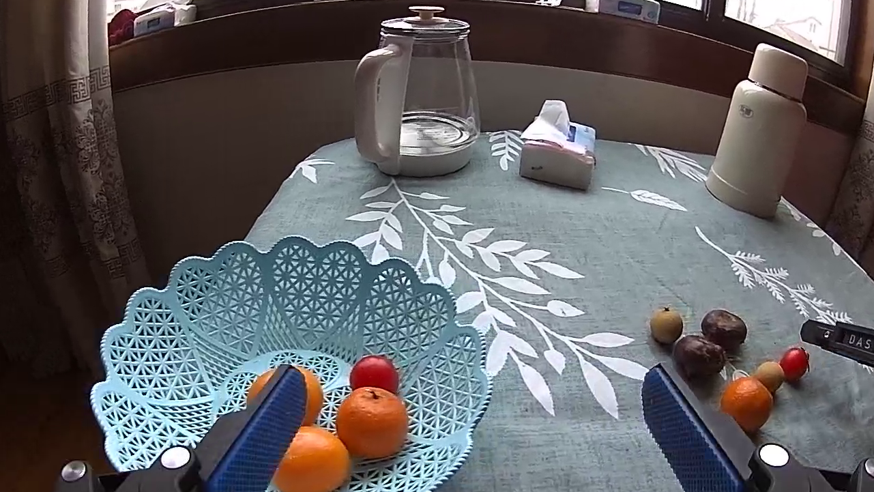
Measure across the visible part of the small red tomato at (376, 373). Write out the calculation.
Real size ≈ 2.8 cm
Edge pixels: (351, 371), (399, 375)
Apparent size = √((399 - 351)² + (375 - 371)²) = 48 px
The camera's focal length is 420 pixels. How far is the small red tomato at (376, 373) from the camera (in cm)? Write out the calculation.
Depth = focal length × real size / apparent size = 420 × 2.8 / 48 = 24.5 cm
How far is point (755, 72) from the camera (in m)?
0.46
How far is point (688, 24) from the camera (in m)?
0.77
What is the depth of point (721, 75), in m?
0.71
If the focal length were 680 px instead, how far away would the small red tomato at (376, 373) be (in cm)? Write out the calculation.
Depth = focal length × real size / apparent size = 680 × 2.8 / 48 = 39.7 cm
